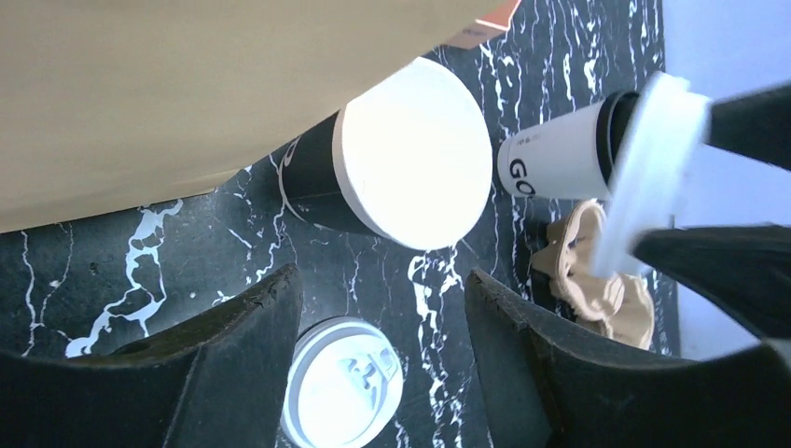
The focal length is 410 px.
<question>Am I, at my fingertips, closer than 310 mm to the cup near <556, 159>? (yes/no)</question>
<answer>Yes.</answer>
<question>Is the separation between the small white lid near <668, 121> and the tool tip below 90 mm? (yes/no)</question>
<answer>No.</answer>
